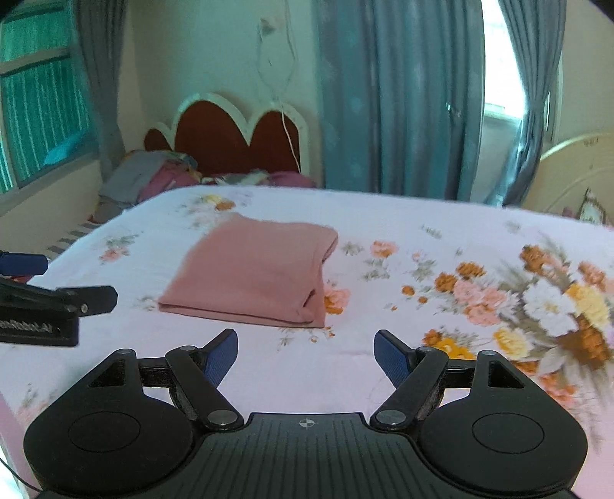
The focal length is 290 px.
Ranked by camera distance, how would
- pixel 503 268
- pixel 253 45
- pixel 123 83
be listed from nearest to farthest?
1. pixel 503 268
2. pixel 253 45
3. pixel 123 83

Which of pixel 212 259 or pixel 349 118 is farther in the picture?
pixel 349 118

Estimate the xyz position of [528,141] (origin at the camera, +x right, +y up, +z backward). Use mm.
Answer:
(1131, 643, -1019)

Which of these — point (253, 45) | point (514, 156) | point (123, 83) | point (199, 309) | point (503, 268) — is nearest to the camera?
point (199, 309)

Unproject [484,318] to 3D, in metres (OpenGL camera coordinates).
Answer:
(0.235, -0.068, -0.320)

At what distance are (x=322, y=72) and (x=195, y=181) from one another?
99.4cm

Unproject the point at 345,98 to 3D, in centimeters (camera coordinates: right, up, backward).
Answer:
(19.6, 86.2, -126.7)

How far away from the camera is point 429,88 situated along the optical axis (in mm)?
1101

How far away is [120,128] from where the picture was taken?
162.4cm

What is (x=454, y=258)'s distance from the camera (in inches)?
17.68

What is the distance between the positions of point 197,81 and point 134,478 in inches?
81.63

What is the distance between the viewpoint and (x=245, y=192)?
0.761m

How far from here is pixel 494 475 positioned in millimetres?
34

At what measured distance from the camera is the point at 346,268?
44.1 cm

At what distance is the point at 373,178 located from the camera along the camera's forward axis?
1.453 metres

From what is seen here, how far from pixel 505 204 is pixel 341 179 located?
92.0 cm

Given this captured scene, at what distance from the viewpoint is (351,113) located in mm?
1298

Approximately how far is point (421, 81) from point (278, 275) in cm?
128.5

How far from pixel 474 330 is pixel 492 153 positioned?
4.559 ft

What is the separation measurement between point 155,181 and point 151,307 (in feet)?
4.433

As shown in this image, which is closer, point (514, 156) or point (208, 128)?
point (514, 156)

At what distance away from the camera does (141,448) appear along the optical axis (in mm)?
41
